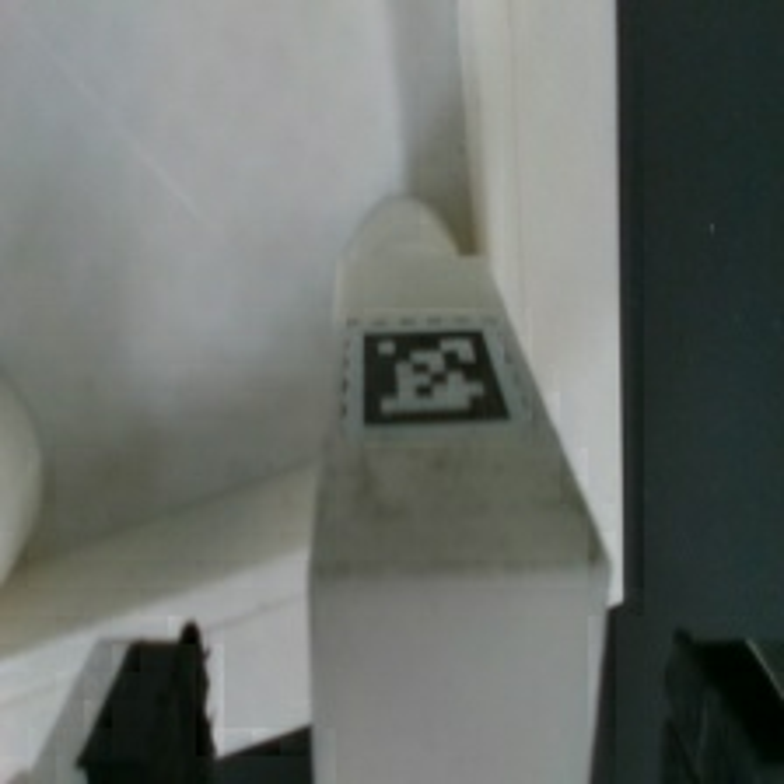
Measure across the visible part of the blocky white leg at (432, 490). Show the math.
True size ≈ 3.1 cm
Edges: (320, 490), (582, 490)
Size in the image = 582 - 320 = 262 px
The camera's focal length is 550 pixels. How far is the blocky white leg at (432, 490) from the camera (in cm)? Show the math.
Depth = focal length · true size / size in the image = 550 · 3.1 / 262 = 6.5 cm
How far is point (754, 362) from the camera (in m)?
0.159
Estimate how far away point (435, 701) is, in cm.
6.2
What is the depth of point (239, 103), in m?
0.133
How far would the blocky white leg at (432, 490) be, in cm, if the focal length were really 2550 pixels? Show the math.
Depth = focal length · true size / size in the image = 2550 · 3.1 / 262 = 30.2 cm
